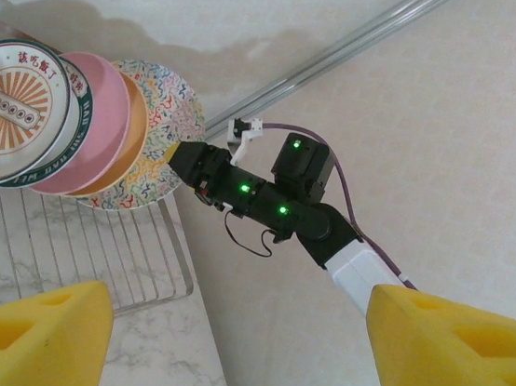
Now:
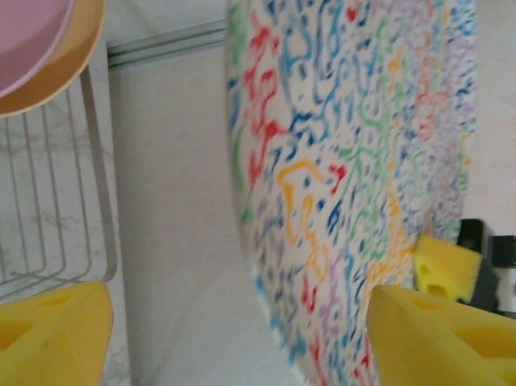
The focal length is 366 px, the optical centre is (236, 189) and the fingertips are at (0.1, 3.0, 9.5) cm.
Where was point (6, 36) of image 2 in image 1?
[99, 144]
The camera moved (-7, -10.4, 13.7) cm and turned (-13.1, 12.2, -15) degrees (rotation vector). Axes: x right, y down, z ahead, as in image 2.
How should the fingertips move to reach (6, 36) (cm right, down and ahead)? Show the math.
Same point in image 1: (99, 144)
Lens distortion: small
Corrected for the turn = (99, 144) rotated by (13.1, -12.2, 15) degrees = (19, -8)
Parallax in y = -8 - 36 = -44 px
Pixels from centre = -8 - 189 = -197 px
Depth = (focal length * move down - pixels from centre * move ahead) / parallax = (366 * (-10.4) - (-197) * 13.7) / (-44) = (-3806.4 - (-2698.9)) / (-44) = -1107.5 / (-44) = 25.2 cm
Right of the camera ~ -16.1 cm
Down from the camera ~ -10.7 cm
Offset = (right, down, depth) - fingertips = (-16.1, -10.7, 25.2) - (0.1, 3.0, 9.5) = (-16.2, -13.7, 15.7) cm
Would the fingertips close on that exact spot? no
